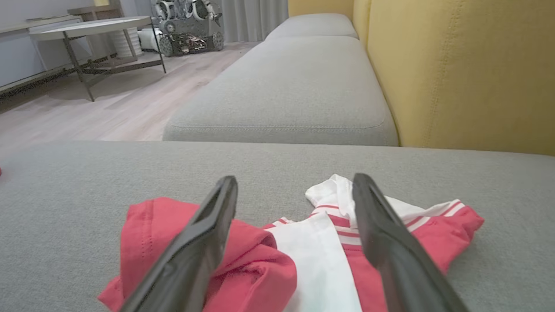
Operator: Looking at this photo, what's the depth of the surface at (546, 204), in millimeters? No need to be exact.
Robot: 296 mm
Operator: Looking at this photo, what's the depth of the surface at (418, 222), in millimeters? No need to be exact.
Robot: 262 mm
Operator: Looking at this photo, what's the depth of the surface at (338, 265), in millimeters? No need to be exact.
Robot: 213 mm
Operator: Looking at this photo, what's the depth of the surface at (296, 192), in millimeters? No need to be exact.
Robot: 340 mm
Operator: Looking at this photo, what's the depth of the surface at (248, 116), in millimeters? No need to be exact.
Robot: 657 mm
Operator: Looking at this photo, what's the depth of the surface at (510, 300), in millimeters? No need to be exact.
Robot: 208 mm
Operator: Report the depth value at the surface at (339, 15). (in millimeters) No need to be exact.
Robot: 2347 mm
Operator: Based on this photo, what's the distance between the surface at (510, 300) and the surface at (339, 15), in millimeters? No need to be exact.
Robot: 2508 mm
